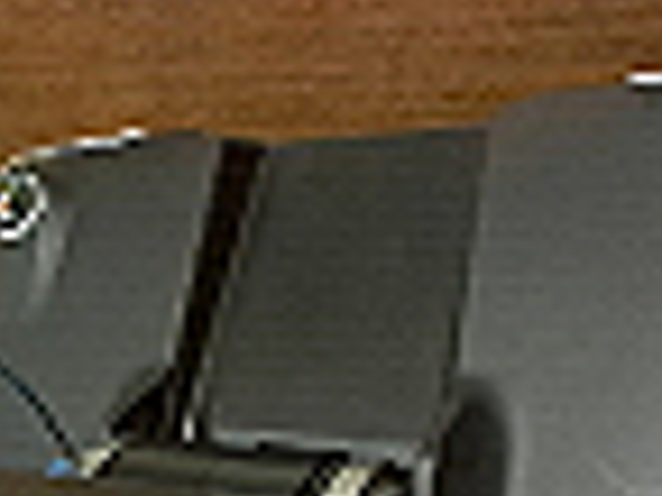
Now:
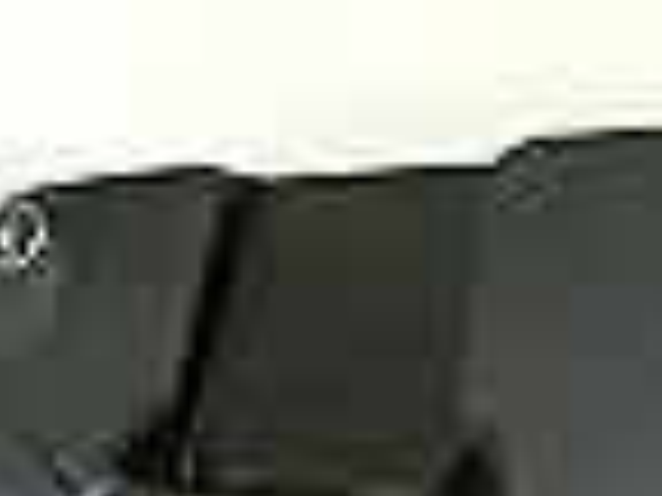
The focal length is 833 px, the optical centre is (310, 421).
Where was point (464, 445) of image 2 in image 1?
[464, 399]
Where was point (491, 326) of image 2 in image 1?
[490, 282]
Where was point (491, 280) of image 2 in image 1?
[490, 236]
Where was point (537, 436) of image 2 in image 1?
[537, 391]
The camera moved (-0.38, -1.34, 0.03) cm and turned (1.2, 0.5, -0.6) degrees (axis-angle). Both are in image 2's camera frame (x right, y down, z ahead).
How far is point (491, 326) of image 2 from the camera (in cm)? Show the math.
Match in image 1: (490, 282)
Lens distortion: small
Corrected for the turn = (490, 282) rotated by (-1.2, -0.5, 0.6) degrees = (483, 302)
Parallax in y = 302 − 326 = -24 px
Pixels from centre = 302 − 421 = -119 px
Depth = (focal length × move down − pixels from centre × move ahead) ÷ parallax = (833 × (-1.34) − (-119) × 0.03) ÷ (-24) = (-1116.22 − (-3.57)) ÷ (-24) = -1112.65 ÷ (-24) = 46.4 cm
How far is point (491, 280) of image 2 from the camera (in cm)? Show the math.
Match in image 1: (490, 236)
Lens distortion: small
Corrected for the turn = (490, 236) rotated by (-1.2, -0.5, 0.6) degrees = (483, 256)
Parallax in y = 256 − 280 = -24 px
Pixels from centre = 256 − 421 = -165 px
Depth = (focal length × move down − pixels from centre × move ahead) ÷ parallax = (833 × (-1.34) − (-165) × 0.03) ÷ (-24) = (-1116.22 − (-4.95)) ÷ (-24) = -1111.27 ÷ (-24) = 46.3 cm
